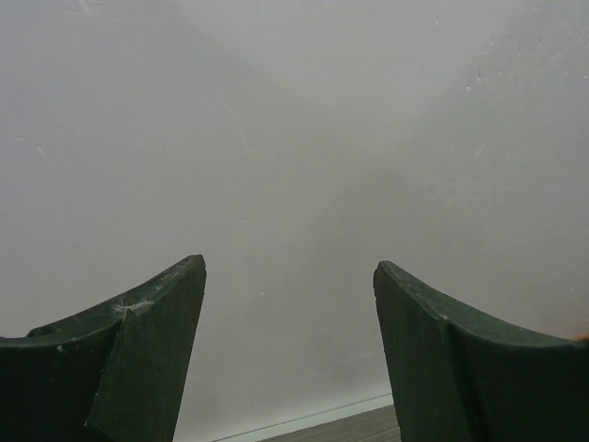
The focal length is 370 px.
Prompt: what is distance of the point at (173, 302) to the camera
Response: 0.111 m from the camera.

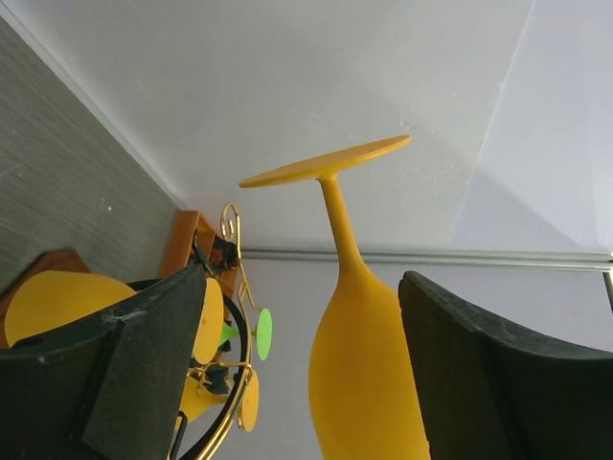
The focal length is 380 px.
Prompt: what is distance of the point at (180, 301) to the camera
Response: 0.119 m from the camera.

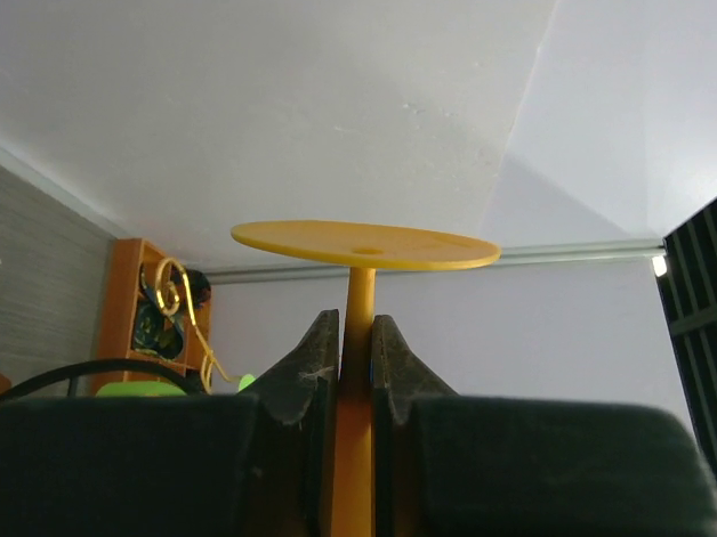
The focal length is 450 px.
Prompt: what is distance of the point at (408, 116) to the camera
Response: 0.489 m from the camera.

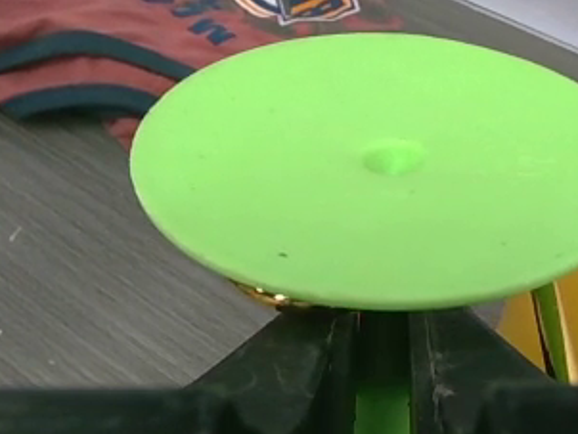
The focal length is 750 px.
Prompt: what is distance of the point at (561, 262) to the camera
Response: 0.095 m from the camera.

